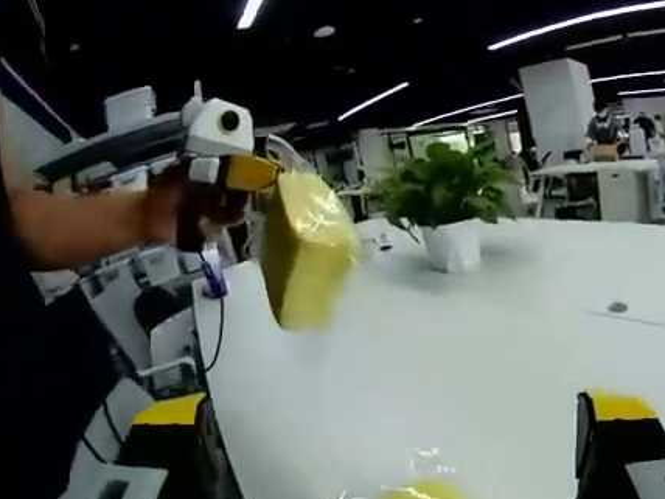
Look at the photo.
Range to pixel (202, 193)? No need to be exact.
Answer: 0.30 m
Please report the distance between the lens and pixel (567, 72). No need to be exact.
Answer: 3.75 m
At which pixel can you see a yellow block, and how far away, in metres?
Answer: (305, 249), 0.18 m
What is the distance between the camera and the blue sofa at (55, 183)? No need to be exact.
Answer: This image doesn't seem to have a blue sofa in it.
